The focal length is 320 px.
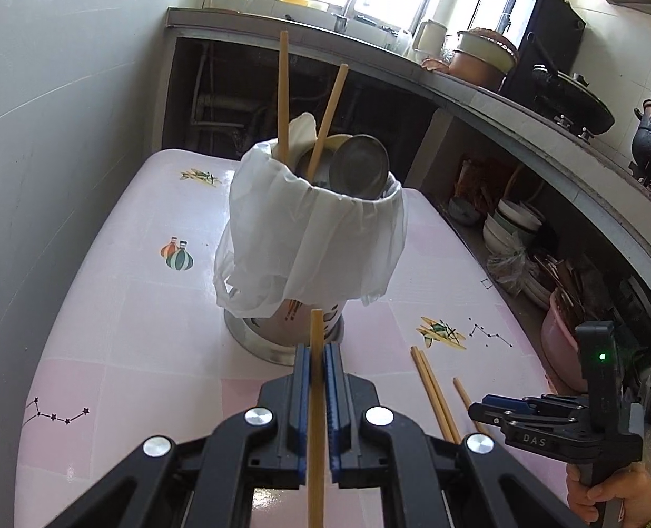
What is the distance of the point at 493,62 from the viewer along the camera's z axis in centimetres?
80.6

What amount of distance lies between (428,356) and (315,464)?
0.263 metres

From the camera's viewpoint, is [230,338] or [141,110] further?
[141,110]

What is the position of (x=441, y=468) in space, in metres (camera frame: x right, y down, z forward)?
(0.029, 0.049, 0.063)

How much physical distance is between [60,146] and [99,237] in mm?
349

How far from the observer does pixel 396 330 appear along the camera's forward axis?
35.5cm

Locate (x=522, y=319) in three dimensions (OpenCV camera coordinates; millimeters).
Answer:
(473, 127, 665)

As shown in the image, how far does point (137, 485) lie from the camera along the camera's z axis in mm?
48

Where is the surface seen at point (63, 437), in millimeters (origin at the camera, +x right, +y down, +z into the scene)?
(-189, 125, 152)

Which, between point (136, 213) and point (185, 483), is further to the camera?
point (136, 213)

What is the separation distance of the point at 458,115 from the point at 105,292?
40.05 inches

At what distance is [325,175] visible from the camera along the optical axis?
24.2 cm

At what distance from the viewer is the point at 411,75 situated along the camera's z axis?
3.346 ft

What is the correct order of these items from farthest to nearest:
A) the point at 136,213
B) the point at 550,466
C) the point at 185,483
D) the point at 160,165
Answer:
1. the point at 160,165
2. the point at 136,213
3. the point at 550,466
4. the point at 185,483

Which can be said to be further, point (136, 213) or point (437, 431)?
point (136, 213)

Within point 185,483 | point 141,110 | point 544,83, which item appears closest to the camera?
point 185,483

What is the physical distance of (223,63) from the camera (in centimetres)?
129.3

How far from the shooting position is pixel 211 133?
4.975ft

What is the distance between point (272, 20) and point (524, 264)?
1.059m

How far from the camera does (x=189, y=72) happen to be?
3.738 ft

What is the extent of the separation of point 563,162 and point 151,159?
76.7cm

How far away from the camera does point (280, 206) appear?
0.609ft

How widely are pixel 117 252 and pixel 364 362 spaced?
11.51 inches
